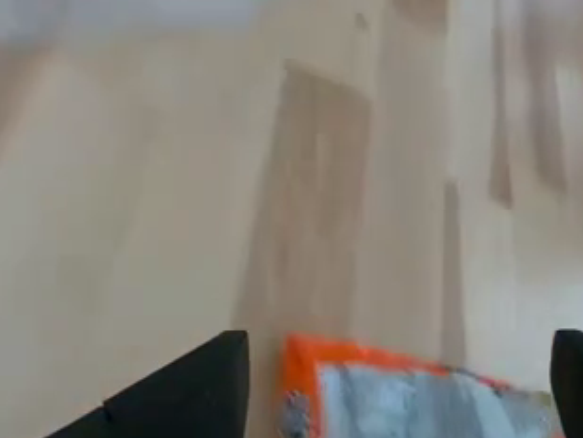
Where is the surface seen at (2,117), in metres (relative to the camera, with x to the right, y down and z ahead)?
(-0.101, -0.035, 0.225)

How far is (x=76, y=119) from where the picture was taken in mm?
239

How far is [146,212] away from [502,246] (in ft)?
0.649

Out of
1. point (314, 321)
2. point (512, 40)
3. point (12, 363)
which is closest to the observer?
point (12, 363)

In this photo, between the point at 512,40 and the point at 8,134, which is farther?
the point at 512,40

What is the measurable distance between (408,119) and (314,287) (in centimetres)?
12.8

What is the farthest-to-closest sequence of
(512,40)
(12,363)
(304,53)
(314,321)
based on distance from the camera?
(512,40) → (304,53) → (314,321) → (12,363)

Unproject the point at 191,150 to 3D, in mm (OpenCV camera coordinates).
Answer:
(-41, -28, 259)

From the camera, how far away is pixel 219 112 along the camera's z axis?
0.275m

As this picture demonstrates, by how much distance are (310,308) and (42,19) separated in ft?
0.508

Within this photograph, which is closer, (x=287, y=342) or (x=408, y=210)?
(x=287, y=342)

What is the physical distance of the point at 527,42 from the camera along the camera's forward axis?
0.440m

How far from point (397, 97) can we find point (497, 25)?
14.2 cm

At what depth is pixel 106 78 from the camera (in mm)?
253

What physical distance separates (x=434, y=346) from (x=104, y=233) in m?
0.152

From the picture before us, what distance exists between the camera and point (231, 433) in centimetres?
9.3

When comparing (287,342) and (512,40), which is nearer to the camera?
(287,342)

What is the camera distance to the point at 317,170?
28.9cm

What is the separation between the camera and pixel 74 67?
248 mm

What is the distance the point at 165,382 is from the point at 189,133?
18.9cm

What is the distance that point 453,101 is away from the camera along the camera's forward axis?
366 millimetres

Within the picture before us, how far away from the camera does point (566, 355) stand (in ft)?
0.315

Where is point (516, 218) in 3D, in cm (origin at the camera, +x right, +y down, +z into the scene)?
(13.2, -0.1, 34.8)
